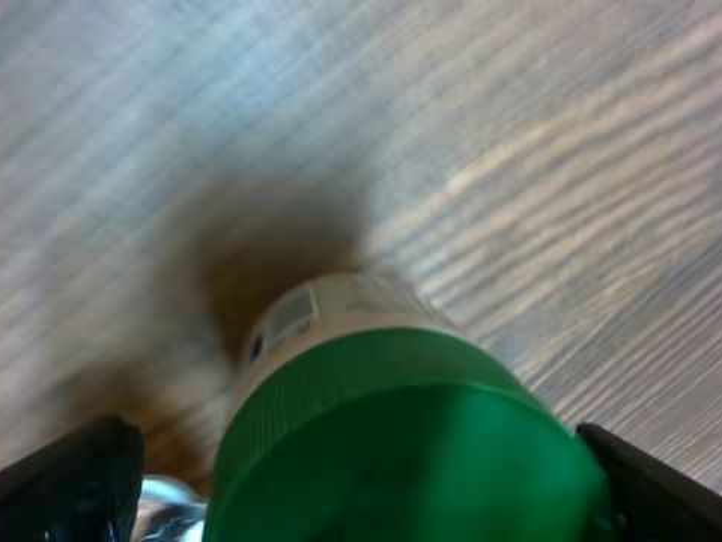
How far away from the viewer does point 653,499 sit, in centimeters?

about 7.0cm

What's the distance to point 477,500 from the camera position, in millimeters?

about 70mm

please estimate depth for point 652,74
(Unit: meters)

about 0.160m

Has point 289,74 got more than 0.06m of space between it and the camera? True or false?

true

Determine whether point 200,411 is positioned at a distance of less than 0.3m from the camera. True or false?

true

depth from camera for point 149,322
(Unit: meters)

about 0.142m

